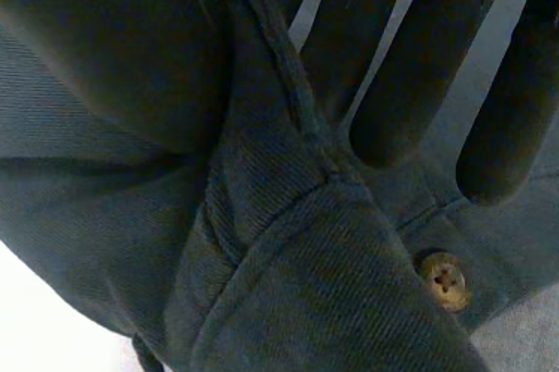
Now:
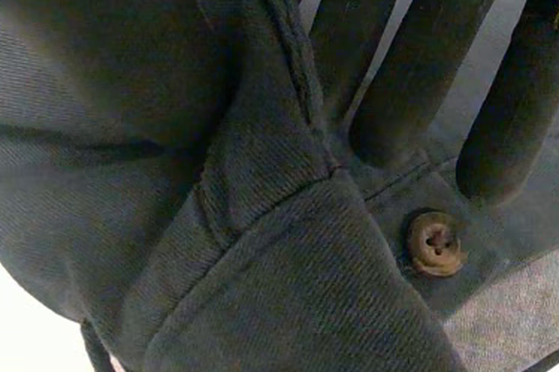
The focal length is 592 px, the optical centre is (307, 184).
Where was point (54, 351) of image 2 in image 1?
out of view
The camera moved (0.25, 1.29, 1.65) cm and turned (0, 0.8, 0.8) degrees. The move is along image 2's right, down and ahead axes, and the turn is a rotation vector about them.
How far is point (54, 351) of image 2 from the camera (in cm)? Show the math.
Match in image 1: out of view, so can't triangulate
Estimated depth ≈ 16.2 cm
